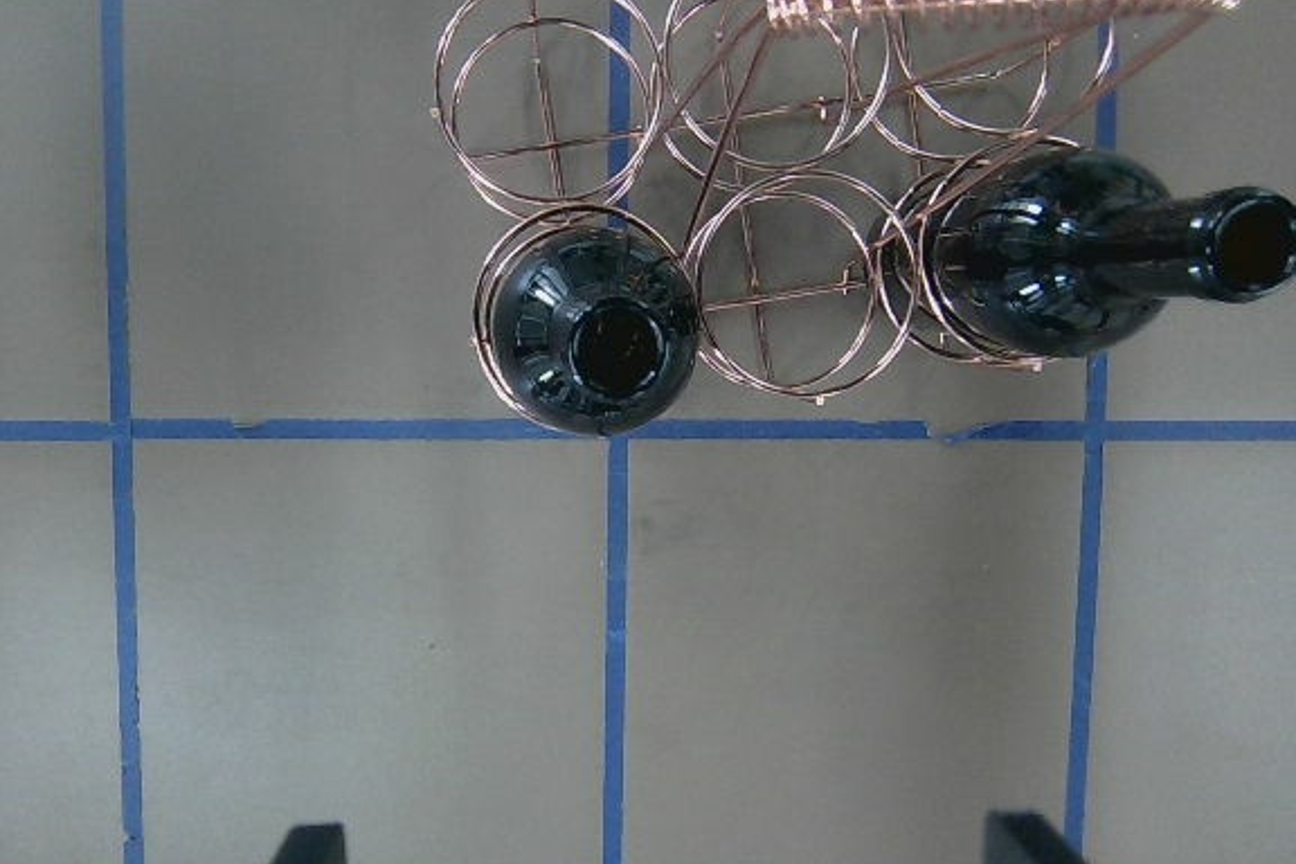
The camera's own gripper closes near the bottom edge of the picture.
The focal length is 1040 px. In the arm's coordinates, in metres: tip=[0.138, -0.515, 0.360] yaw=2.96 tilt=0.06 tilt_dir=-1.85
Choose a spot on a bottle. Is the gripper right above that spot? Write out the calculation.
Bottle: pixel (1063, 253)
Spot straight below the gripper: (604, 551)
Gap right in the picture ≈ 0.145 m
Gap up in the picture ≈ 0.116 m
Picture right, in the arm's axes = (cos(yaw), sin(yaw)) = (cos(2.96), sin(2.96)) = (-0.984, 0.181)
Picture up, in the arm's axes = (-sin(yaw), cos(yaw)) = (-0.181, -0.984)
Move = gap right × picture right + gap up × picture up = 0.145 × (-0.984, 0.181) + 0.116 × (-0.181, -0.984) = (-0.164, -0.088) m
New position = tip + move = (0.138, -0.515) + (-0.164, -0.088) = (-0.026, -0.603) m
Distance to move = √((-0.164)² + (-0.088)²) = 0.186 m
Lined up (within 0.02 m)? 0.186 ≥ 0.02, so no
